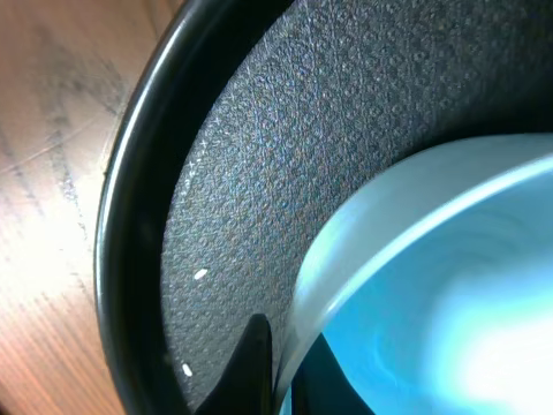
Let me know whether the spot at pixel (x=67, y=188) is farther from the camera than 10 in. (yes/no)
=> no
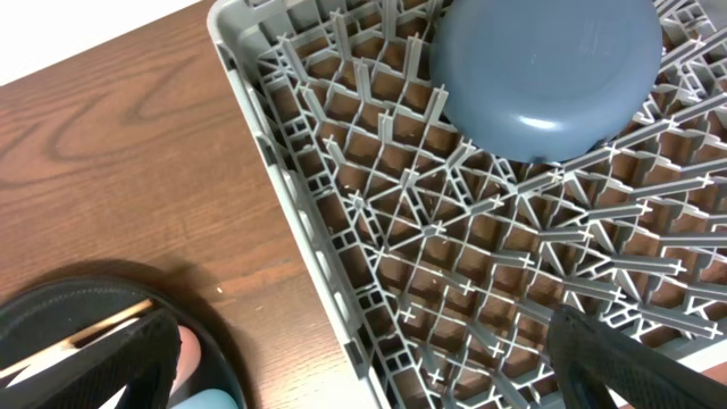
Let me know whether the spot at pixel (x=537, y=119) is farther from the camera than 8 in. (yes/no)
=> yes
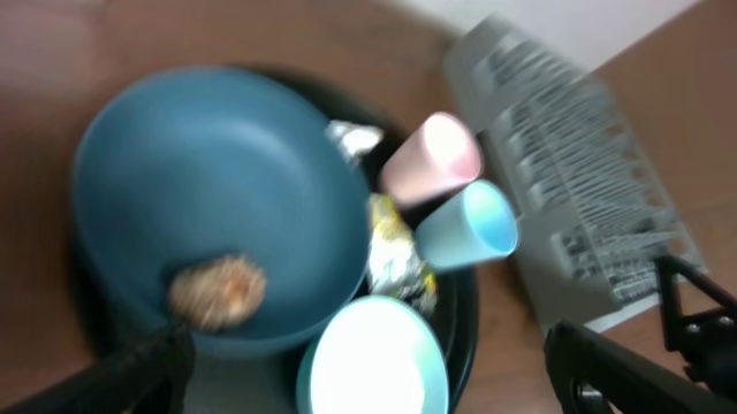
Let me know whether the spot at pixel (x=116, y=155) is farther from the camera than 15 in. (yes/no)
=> no
